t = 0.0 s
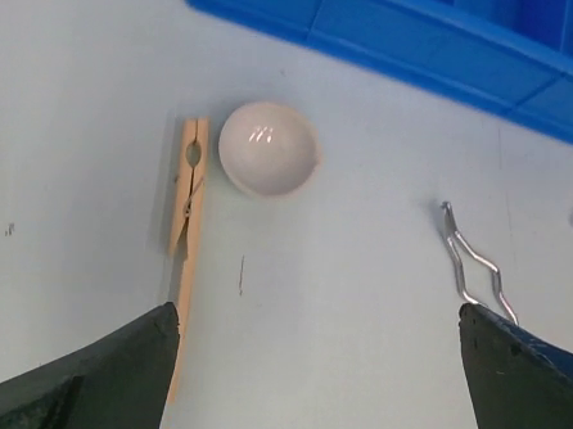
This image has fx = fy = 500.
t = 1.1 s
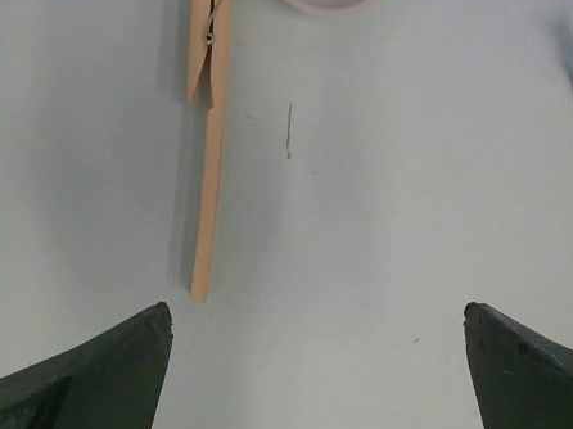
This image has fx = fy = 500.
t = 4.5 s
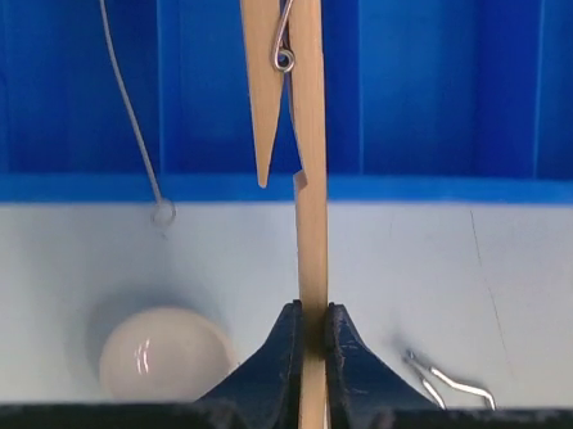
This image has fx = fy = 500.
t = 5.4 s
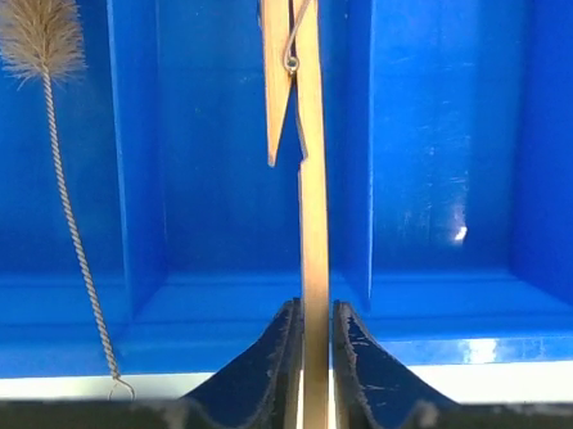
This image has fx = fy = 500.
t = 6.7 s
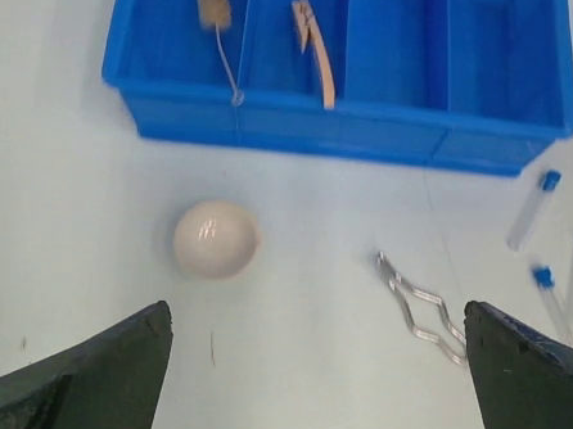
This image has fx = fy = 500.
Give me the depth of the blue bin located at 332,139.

0.410 m

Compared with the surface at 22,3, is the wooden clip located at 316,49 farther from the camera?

No

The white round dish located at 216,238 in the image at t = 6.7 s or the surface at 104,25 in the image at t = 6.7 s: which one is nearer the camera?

The white round dish located at 216,238 in the image at t = 6.7 s

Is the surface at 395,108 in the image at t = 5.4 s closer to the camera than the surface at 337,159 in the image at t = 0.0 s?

Yes

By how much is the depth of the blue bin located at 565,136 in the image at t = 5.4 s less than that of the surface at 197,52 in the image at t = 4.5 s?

0.075 m

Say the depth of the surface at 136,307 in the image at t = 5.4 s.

0.178 m

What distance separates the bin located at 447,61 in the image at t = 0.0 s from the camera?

0.339 m

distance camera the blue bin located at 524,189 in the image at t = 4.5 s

0.200 m

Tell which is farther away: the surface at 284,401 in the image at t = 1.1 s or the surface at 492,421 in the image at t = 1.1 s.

The surface at 284,401 in the image at t = 1.1 s

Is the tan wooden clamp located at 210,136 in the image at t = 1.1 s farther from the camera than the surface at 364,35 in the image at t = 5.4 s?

Yes

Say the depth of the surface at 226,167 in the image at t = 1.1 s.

0.239 m

